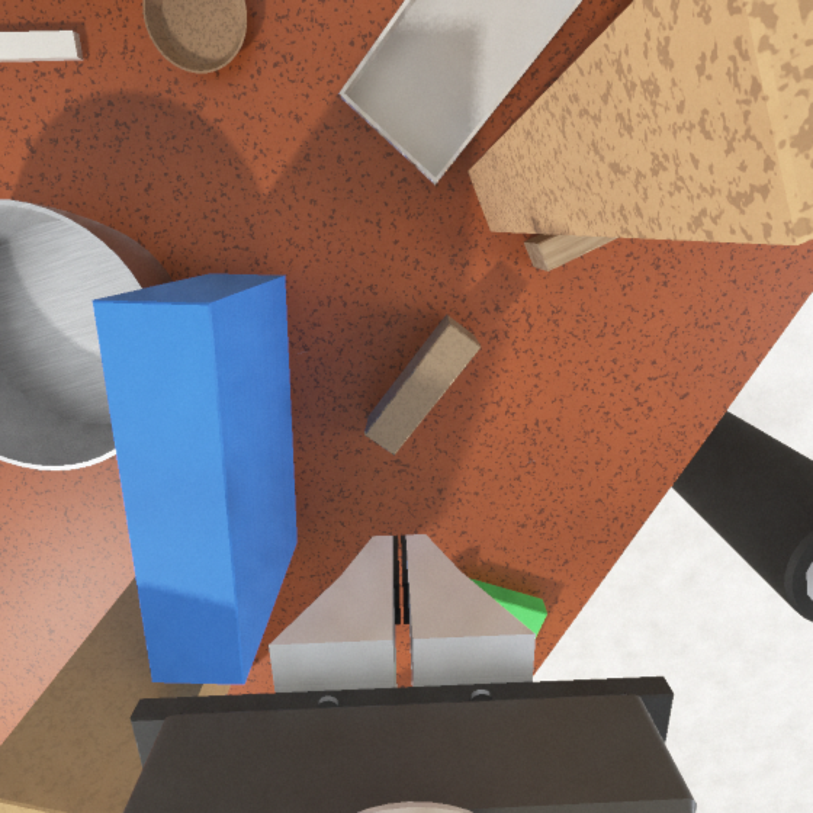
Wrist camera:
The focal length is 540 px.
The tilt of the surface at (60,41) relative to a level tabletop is 0°.
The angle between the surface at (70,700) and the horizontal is 90°.
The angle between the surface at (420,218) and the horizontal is 0°.
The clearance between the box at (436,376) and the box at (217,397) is 1.9 inches.
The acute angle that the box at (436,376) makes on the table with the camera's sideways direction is 53°.
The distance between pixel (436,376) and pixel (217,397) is 4.9 inches.
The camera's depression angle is 72°.
